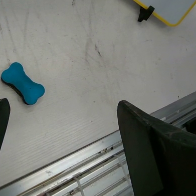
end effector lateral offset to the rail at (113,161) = right: 9.0 cm
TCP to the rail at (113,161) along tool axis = 4.1 cm
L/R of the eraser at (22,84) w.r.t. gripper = left
